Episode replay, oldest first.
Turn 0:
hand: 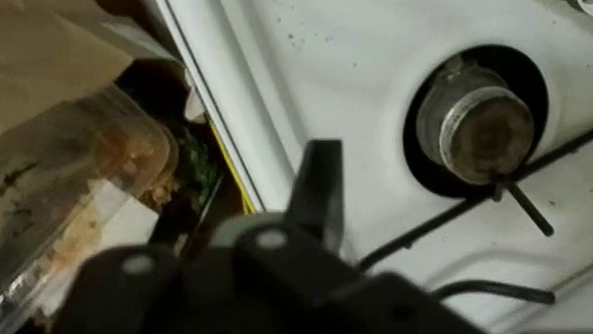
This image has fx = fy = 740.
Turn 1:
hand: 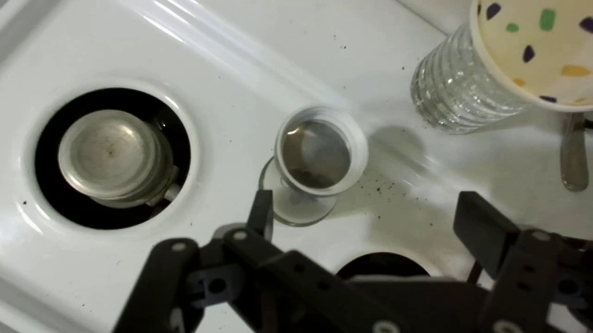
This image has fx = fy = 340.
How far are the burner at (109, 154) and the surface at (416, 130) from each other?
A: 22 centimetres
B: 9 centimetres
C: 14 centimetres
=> A
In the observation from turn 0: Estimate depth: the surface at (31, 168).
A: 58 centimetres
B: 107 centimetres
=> A
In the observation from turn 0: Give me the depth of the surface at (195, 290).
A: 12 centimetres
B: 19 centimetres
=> A
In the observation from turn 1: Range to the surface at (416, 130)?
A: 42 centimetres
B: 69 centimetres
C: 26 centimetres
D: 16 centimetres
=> C
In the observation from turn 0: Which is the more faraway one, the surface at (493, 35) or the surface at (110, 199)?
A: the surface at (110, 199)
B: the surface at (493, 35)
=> A
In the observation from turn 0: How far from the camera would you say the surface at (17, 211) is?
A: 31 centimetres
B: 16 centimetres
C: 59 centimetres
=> C
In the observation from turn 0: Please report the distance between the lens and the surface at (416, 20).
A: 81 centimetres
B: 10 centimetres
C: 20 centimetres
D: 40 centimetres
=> D
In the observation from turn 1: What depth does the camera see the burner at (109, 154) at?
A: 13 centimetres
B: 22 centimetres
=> B
